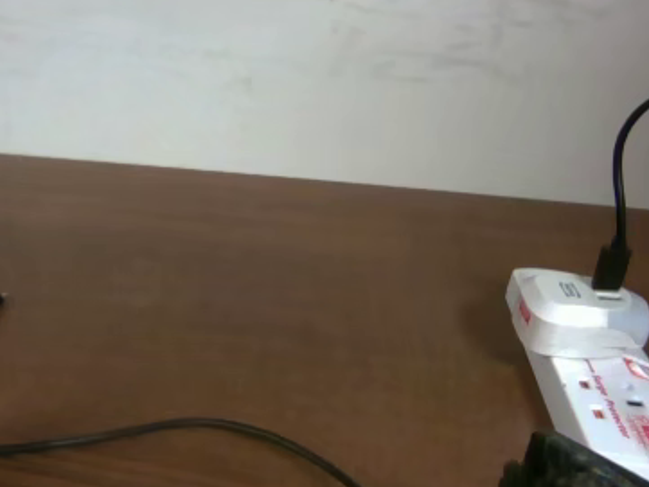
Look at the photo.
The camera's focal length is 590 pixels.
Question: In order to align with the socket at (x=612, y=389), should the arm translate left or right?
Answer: right

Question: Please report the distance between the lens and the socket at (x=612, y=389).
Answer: around 32.0 centimetres

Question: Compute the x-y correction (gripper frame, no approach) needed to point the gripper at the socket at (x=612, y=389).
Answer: 20.1 centimetres right and 13.6 centimetres down

